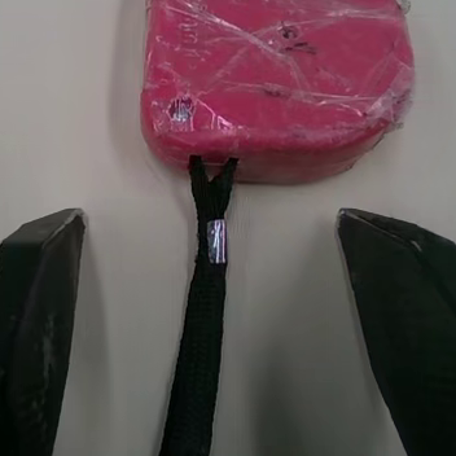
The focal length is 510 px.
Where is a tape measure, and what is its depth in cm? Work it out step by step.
Position in the image: (271, 45)
Endpoints: (145, 52), (413, 63)
Size in the image = sqrt((413 - 145)^2 + (63 - 52)^2) = 268 px
Physical size: about 5.5 cm
Depth = focal length * physical size / size in the image = 510 * 5.5 / 268 = 10.5 cm
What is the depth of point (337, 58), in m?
0.104
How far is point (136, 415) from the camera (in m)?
0.087
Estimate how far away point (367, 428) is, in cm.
8.7
